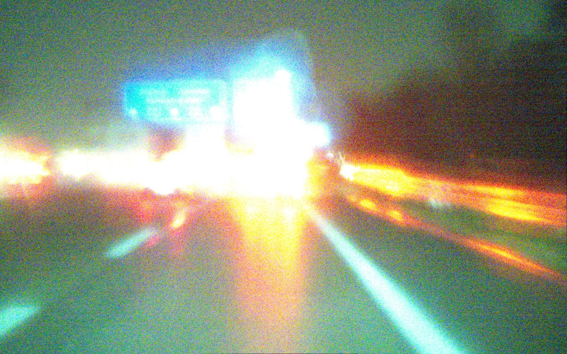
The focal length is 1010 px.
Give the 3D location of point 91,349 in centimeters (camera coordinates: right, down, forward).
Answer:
(-150, 139, 801)

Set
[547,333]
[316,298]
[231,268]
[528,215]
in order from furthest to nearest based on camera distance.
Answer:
[528,215]
[231,268]
[316,298]
[547,333]

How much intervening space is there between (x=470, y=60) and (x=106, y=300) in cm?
2884

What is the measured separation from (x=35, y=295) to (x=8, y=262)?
12.0 ft

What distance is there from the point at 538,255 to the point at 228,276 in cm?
581

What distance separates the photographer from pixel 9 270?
13737 mm

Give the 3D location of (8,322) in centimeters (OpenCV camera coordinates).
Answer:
(-256, 139, 948)

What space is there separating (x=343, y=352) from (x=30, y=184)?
44.8 metres

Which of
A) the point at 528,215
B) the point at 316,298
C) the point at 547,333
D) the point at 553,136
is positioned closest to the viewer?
the point at 547,333

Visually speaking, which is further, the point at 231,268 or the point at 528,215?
the point at 528,215

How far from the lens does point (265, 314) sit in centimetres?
989

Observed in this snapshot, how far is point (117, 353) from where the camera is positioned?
26.0 feet

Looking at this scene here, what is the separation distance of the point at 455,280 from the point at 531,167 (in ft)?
83.3

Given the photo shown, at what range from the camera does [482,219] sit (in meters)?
22.2

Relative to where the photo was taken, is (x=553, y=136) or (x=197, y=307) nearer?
(x=197, y=307)

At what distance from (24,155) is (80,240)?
3306 centimetres

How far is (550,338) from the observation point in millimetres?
8618

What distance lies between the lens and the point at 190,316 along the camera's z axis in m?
9.82

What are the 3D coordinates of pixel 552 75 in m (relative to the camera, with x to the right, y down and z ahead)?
(9.78, -3.51, 36.47)

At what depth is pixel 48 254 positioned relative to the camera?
15.7 m

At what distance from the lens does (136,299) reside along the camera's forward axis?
10.9m

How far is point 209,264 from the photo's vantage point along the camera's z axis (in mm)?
14895

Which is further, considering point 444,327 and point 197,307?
point 197,307
